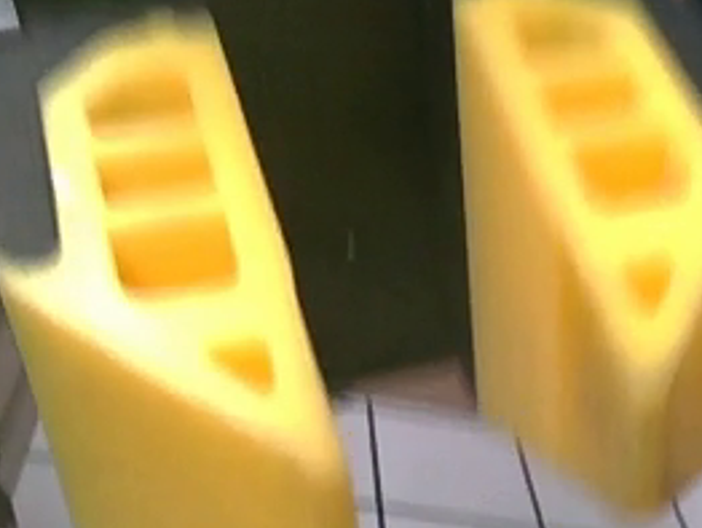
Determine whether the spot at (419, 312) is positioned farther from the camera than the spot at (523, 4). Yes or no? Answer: yes
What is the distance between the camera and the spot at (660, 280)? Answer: Somewhere near 3.6 inches.
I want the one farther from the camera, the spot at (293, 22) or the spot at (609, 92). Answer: The spot at (293, 22) is deeper.
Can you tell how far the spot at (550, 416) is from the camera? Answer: 4.5 inches or so.
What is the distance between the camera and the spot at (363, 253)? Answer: 6.2 inches.
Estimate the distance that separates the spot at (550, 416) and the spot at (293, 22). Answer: I get 2.5 inches.
